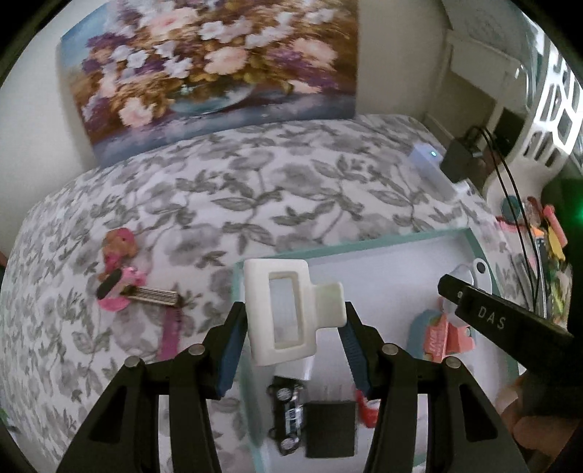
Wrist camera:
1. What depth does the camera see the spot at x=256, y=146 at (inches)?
Around 14in.
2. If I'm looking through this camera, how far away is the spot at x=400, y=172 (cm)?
Around 32cm.
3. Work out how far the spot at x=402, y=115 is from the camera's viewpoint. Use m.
Around 0.43m.
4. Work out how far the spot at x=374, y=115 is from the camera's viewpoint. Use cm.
Around 42cm.
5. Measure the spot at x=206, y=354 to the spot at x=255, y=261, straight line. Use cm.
Around 5cm.
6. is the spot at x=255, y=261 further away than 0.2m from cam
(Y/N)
N.
